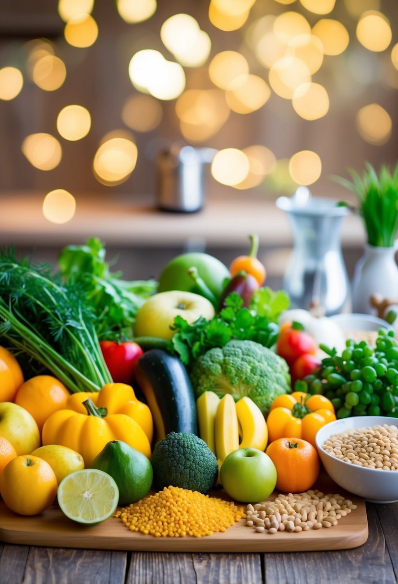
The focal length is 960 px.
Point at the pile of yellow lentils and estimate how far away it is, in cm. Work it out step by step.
Location: (179, 514)
Edge pixels: (114, 516), (244, 513)
Size in pixels = sqrt((244 - 114)**2 + (516 - 513)**2) = 130 px
True size ~ 14.0 cm
Distance from the camera = focal length * true size / size in pixels = 960 * 14.0 / 130 = 103.4 cm
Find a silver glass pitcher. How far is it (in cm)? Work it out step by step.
Location: (316, 253)
Edge pixels: (307, 189), (326, 315)
Size in pixels = sqrt((326 - 307)**2 + (315 - 189)**2) = 127 px
True size ~ 20.2 cm
Distance from the camera = focal length * true size / size in pixels = 960 * 20.2 / 127 = 152.7 cm
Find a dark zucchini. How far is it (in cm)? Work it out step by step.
Location: (167, 393)
Edge pixels: (150, 348), (182, 431)
Size in pixels = sqrt((182 - 150)**2 + (431 - 348)**2) = 89 px
True size ~ 11.1 cm
Distance from the camera = focal length * true size / size in pixels = 960 * 11.1 / 89 = 119.7 cm
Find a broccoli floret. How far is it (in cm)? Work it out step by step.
Location: (242, 373)
Edge pixels: (192, 368), (289, 378)
Size in pixels = sqrt((289 - 192)**2 + (378 - 368)**2) = 98 px
True size ~ 12.6 cm
Distance from the camera = focal length * true size / size in pixels = 960 * 12.6 / 98 = 123.4 cm
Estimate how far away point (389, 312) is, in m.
1.436
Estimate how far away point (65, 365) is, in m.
1.246
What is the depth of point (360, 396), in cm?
117.9
